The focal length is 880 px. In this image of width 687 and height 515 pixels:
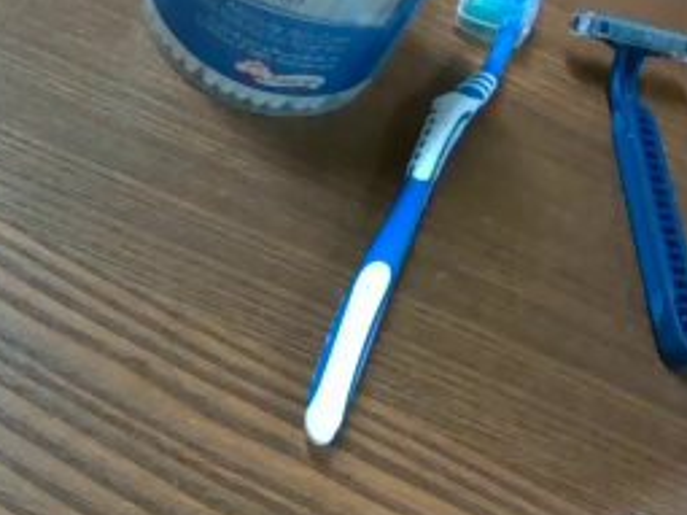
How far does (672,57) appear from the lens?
30.3 cm

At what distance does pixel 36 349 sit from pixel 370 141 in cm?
11.5

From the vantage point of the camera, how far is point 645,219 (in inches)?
10.75

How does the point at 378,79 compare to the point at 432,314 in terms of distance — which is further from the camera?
the point at 378,79

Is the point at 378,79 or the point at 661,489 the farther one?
the point at 378,79

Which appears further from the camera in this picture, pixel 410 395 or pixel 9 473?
pixel 410 395

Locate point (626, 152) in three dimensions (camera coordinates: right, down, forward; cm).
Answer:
(8.4, -3.2, 28.7)

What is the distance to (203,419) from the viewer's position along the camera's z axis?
0.655 feet

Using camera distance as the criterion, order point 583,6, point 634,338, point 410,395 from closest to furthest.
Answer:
point 410,395
point 634,338
point 583,6

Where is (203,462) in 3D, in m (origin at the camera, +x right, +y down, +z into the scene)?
(-0.032, 0.046, 0.195)

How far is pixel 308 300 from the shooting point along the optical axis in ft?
0.738

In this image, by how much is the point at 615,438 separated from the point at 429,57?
125 millimetres

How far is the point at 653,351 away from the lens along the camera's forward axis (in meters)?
0.258

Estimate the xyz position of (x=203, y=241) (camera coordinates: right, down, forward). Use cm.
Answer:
(-3.6, -0.4, 22.2)

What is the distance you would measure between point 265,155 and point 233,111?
0.016m

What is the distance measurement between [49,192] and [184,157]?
0.038 meters

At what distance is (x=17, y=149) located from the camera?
21.4cm

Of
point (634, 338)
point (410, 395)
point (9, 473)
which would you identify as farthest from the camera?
point (634, 338)

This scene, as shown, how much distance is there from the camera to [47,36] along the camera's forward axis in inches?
9.20

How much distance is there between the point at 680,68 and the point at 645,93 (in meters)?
0.023

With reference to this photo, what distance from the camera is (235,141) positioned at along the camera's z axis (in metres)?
0.241

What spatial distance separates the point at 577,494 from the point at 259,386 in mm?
83

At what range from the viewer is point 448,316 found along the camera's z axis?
239 mm
